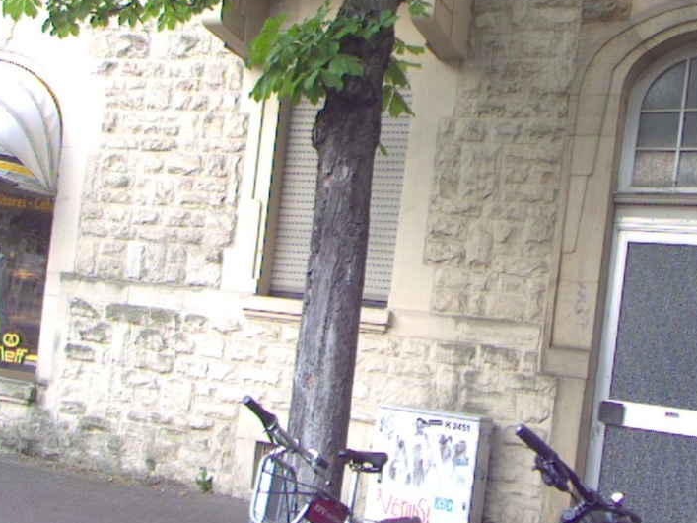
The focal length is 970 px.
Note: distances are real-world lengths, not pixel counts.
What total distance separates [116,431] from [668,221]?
4.89 m

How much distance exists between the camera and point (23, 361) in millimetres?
9218

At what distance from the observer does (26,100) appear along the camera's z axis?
883 centimetres

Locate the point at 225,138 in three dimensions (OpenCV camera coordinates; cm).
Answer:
(-103, -98, 843)

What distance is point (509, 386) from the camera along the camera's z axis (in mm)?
6997

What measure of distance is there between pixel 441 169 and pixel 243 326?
204cm

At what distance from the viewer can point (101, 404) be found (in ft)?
28.2

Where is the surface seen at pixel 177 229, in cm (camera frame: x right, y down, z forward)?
(-146, -25, 854)

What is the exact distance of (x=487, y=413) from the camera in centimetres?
707

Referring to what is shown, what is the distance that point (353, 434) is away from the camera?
4066 millimetres

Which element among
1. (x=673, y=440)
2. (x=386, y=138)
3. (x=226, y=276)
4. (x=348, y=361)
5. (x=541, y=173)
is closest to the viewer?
(x=348, y=361)

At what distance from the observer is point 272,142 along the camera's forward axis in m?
8.29

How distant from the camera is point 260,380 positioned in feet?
26.0

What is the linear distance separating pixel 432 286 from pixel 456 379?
0.73 metres

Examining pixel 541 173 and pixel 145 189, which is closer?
pixel 541 173

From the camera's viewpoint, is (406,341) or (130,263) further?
(130,263)

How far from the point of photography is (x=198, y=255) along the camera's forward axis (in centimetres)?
840

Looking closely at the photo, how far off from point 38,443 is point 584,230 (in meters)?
5.13

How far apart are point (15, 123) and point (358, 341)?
5564mm

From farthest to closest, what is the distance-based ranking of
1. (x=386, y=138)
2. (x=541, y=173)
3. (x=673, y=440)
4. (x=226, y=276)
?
1. (x=226, y=276)
2. (x=541, y=173)
3. (x=673, y=440)
4. (x=386, y=138)

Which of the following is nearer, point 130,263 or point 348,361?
point 348,361

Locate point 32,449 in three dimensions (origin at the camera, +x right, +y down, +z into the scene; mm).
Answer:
(-2855, 1635, 8761)

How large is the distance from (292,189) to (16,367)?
127 inches
